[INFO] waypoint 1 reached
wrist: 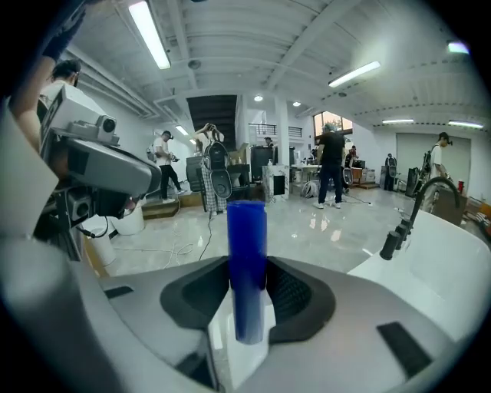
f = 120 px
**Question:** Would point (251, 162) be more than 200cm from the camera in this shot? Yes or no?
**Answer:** Yes.

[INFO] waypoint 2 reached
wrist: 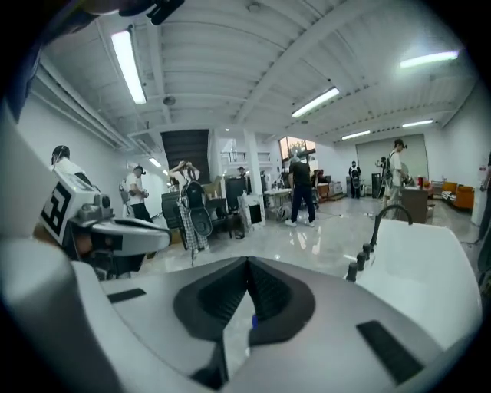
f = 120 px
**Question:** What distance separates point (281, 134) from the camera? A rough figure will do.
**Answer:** 357cm.

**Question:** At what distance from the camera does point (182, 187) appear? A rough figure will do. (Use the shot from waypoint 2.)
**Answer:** 170cm.

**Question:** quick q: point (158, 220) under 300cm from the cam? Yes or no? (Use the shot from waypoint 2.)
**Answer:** No.

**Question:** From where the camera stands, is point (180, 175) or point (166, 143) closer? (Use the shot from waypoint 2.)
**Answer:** Point (180, 175).

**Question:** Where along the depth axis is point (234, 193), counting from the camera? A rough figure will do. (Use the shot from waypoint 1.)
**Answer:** 289cm.

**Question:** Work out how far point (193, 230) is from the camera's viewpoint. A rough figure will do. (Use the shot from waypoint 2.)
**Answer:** 191cm.

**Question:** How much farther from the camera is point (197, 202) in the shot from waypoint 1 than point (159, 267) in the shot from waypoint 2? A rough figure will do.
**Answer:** 120cm.

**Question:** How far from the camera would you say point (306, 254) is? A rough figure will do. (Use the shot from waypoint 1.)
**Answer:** 103cm.

